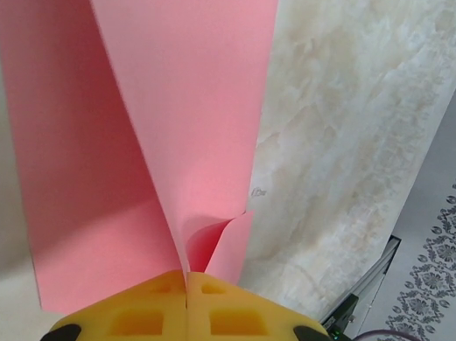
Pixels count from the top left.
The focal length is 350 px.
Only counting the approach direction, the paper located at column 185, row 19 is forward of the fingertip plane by 3.4 cm.
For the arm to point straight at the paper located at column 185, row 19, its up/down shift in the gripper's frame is 6.6 cm up.
